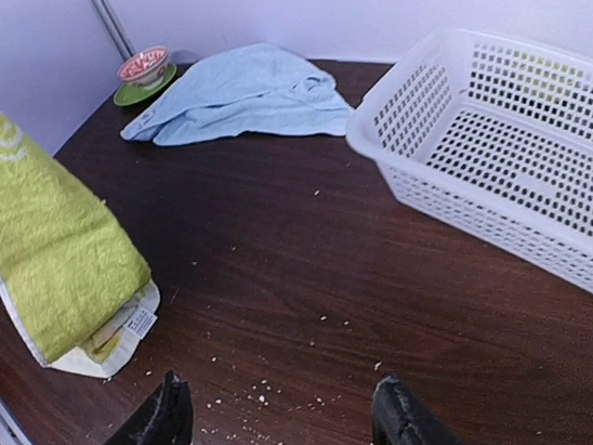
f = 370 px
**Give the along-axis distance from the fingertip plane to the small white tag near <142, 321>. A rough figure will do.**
About 21 cm, forward only.

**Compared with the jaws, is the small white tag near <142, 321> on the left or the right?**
Going by the photo, left.

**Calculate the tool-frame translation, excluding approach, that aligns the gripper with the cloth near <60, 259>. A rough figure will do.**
You'd move 17 cm left and 6 cm down.

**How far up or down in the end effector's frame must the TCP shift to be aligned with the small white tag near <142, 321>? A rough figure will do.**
It's 18 cm down in the gripper's frame.

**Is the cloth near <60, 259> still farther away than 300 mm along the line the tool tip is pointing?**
nope

